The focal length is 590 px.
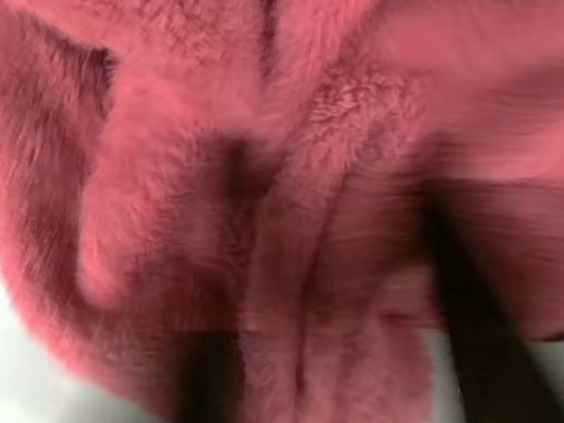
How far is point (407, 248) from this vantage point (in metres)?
0.125

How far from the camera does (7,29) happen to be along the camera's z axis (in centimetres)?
11.5

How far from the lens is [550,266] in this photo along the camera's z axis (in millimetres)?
124

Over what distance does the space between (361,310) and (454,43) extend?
5.9 centimetres

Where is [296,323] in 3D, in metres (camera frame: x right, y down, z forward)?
(0.003, 0.024, 0.129)

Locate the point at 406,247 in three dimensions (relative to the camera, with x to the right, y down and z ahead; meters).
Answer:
(0.026, 0.008, 0.125)

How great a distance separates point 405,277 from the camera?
0.414ft

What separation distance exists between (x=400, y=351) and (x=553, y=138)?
5.4 cm

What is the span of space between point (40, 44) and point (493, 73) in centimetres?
9.0

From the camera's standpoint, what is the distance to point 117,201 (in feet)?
0.362

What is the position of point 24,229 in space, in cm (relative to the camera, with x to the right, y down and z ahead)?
(-5.3, 0.4, 12.1)

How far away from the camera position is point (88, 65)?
0.397ft

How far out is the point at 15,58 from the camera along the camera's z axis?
116mm

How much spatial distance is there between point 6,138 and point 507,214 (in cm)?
10.4

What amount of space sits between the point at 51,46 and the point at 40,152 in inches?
0.85

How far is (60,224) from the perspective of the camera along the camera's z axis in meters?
0.123

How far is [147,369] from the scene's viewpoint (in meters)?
0.122

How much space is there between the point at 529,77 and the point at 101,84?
0.281 ft
